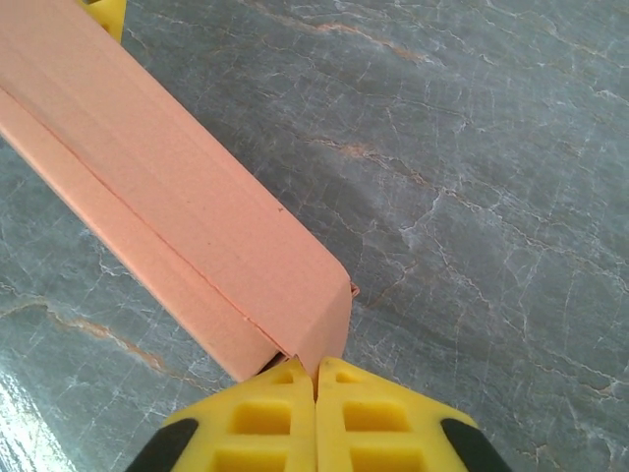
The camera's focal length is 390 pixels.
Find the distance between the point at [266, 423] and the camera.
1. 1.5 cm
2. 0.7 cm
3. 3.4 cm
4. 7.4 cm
4
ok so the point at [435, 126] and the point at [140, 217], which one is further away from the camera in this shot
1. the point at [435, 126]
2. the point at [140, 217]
1
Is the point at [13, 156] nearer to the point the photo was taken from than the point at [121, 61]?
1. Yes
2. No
2
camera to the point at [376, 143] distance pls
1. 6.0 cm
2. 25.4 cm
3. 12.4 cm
2
